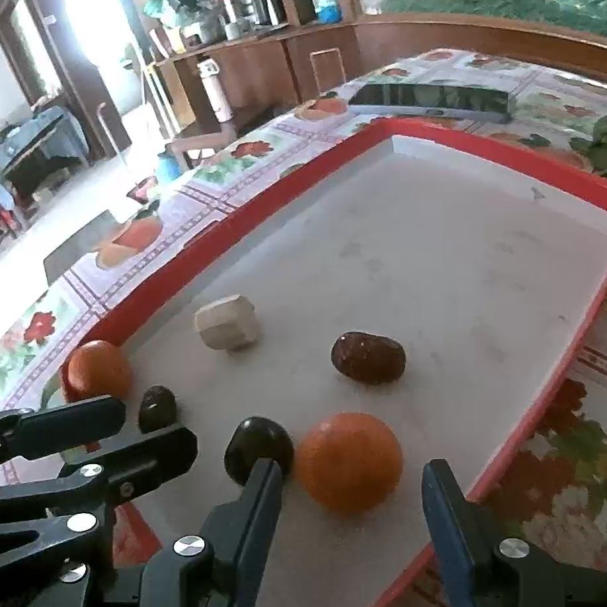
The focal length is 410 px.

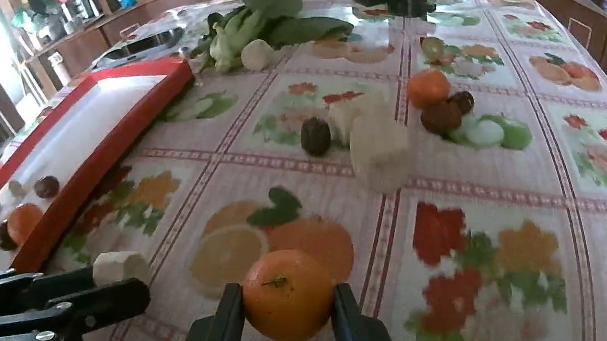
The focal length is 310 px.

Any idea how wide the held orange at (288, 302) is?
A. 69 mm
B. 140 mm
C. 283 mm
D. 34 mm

D. 34 mm

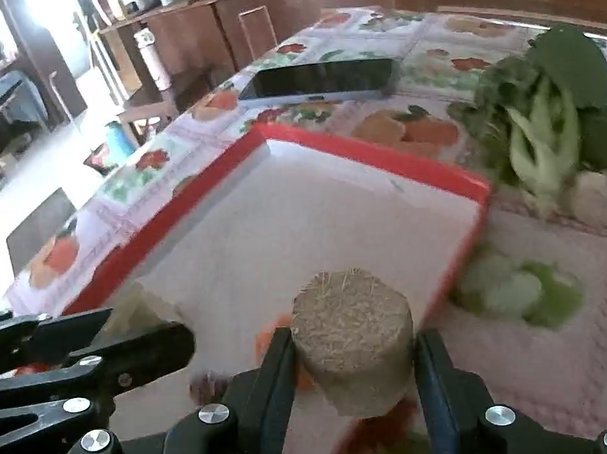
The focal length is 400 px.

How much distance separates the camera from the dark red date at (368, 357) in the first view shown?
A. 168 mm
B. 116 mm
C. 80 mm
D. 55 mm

A. 168 mm

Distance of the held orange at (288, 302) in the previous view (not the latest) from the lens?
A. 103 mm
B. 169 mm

A. 103 mm

